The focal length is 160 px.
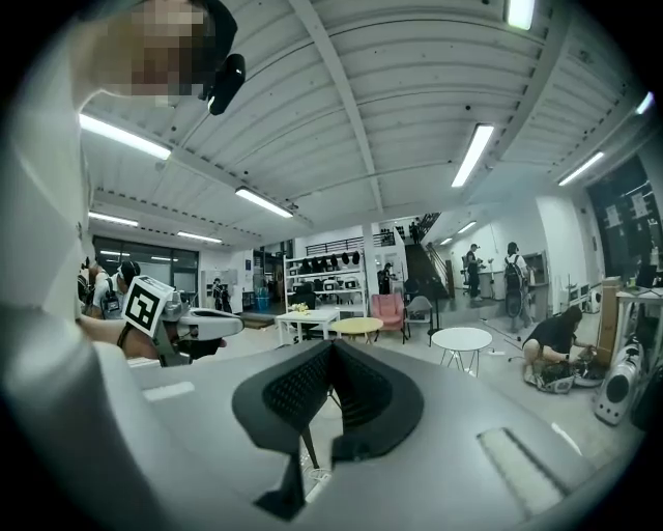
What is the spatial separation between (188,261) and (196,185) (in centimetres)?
404.1

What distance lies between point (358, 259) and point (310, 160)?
79.75 inches

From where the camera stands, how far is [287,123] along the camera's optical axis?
4.205ft

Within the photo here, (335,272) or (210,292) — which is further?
(210,292)

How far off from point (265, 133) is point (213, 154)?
2.473ft

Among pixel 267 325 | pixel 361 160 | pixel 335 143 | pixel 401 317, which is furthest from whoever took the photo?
pixel 267 325

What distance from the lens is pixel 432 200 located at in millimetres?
3071

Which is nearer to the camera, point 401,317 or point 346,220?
point 401,317

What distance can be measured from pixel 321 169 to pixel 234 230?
3.378 meters

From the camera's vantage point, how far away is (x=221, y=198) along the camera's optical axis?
243.1cm

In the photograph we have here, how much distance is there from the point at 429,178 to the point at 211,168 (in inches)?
134.33

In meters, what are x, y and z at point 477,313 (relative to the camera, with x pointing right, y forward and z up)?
(3.087, 2.591, -1.069)

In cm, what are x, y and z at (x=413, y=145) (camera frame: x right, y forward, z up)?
(105.0, 163.2, 155.3)

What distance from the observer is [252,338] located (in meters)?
3.360

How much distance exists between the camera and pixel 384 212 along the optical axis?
3542 mm

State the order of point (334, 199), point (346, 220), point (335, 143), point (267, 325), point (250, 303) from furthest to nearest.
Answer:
1. point (250, 303)
2. point (267, 325)
3. point (346, 220)
4. point (334, 199)
5. point (335, 143)

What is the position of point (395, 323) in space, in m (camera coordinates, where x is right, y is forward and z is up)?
(1.132, 2.679, -1.086)

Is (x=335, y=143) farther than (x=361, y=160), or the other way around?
(x=361, y=160)

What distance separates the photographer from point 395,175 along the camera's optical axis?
90.52 inches

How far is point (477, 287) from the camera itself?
136.23 inches

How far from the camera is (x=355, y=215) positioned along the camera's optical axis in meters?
3.827

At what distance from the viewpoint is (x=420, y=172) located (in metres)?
2.173

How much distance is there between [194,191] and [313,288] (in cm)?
313.7
